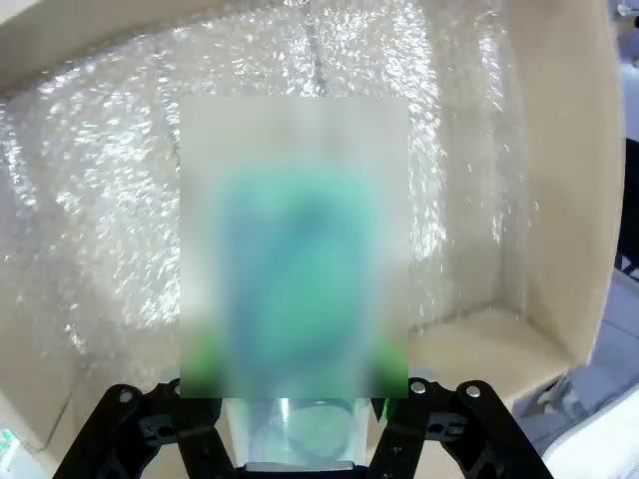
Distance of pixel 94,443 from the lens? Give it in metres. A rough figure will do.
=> The camera is 0.07 metres from pixel 94,443.
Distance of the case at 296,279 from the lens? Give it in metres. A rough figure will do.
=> The camera is 0.11 metres from the case at 296,279.
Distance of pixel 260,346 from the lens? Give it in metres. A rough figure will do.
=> The camera is 0.11 metres from pixel 260,346.
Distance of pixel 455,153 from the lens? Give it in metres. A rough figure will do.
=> The camera is 0.22 metres from pixel 455,153.
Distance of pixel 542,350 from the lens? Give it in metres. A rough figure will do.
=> The camera is 0.21 metres from pixel 542,350.
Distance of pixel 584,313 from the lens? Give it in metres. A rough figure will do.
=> The camera is 0.19 metres from pixel 584,313.
